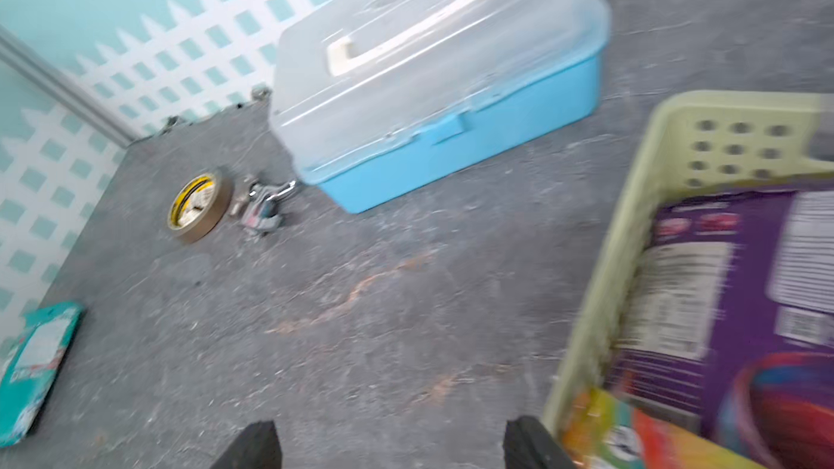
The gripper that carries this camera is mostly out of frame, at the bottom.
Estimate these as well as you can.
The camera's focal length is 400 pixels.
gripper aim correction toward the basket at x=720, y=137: 179 millimetres to the right, 29 millimetres up.
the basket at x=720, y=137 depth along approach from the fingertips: 156 millimetres.
